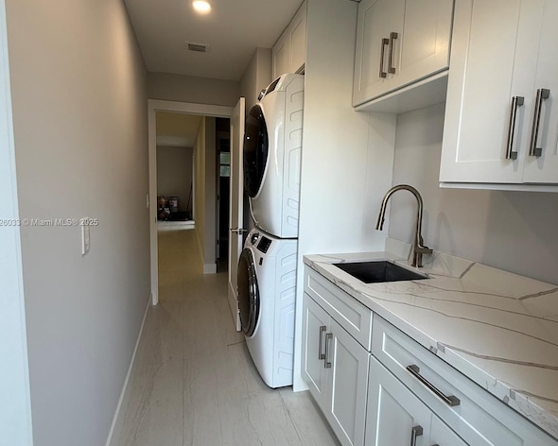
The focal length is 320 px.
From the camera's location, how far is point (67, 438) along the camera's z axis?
104cm

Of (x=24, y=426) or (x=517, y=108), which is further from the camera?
(x=517, y=108)

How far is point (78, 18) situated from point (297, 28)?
1269mm

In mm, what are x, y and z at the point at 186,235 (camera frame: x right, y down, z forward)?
(-2284, 317, 7995)

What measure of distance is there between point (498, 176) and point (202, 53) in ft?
8.23

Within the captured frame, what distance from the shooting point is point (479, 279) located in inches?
57.8

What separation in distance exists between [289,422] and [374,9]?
2.31 metres

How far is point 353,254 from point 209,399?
127 cm

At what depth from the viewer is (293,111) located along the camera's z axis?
74.3 inches

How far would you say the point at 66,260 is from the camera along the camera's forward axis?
1.06m

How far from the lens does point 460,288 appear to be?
1.41 meters

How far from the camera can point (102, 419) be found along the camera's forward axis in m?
1.46

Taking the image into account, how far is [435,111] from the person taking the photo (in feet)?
5.71

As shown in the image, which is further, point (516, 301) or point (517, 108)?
point (516, 301)

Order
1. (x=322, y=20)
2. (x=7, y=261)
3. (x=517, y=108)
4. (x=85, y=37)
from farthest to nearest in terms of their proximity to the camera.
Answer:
(x=322, y=20) > (x=85, y=37) > (x=517, y=108) > (x=7, y=261)

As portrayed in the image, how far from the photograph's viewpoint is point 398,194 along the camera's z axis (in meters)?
2.03

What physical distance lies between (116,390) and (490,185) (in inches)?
79.7

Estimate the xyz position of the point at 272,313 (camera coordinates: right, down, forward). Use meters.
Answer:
(-0.04, 0.57, 2.05)

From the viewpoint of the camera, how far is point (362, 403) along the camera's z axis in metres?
1.35

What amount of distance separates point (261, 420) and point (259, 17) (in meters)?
2.47

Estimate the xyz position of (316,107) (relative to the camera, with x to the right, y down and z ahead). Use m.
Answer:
(0.22, -0.68, 1.88)

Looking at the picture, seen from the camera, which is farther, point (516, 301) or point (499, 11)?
point (516, 301)

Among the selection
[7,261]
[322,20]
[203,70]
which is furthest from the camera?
[203,70]
